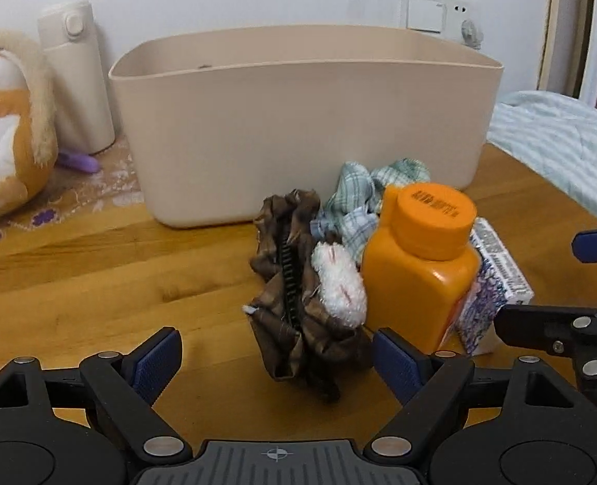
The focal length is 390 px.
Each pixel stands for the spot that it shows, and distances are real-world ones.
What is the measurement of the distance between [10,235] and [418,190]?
32.4cm

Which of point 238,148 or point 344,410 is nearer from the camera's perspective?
point 344,410

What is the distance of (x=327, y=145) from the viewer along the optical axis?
0.784 feet

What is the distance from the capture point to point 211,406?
0.550ft

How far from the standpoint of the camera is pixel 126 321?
20.7 cm

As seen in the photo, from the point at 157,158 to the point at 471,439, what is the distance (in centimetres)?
22.4

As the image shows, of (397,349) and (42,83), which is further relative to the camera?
(42,83)

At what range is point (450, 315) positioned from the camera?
0.166 meters

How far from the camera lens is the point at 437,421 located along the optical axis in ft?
0.226

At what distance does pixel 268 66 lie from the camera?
0.645ft

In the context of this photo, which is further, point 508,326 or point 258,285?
point 258,285

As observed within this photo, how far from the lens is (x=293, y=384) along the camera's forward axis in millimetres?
179

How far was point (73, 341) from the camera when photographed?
0.630 feet

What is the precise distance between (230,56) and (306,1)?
162 mm

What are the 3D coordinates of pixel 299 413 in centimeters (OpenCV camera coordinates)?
(0.1, 7.9, 16.6)

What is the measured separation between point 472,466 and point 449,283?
0.363 feet

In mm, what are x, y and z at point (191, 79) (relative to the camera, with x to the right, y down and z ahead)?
(-58, -89, 194)
